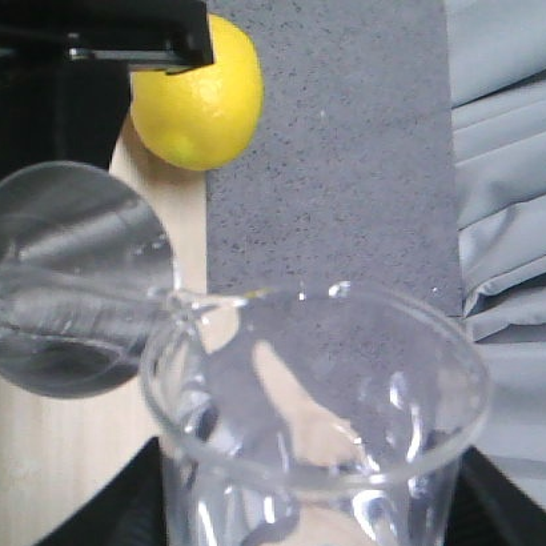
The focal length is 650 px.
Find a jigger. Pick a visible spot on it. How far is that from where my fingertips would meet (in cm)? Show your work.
Where the fingertips would meet: pixel (316, 482), depth ≈ 11.7 cm
Jigger: pixel (61, 294), depth ≈ 14.3 cm
Ahead = object depth - fingertip depth = 14.3 - 11.7 = 2.6 cm
Right of the fingertips ≈ -5.5 cm
Down from the fingertips ≈ -3.4 cm
Straight-line distance = √(ahead² + right² + down²) = √(2.6² + (-5.5)² + (-3.4)²) = 7.0 cm
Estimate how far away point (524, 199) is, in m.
0.597
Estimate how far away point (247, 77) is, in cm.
31.8
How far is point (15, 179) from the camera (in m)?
0.122
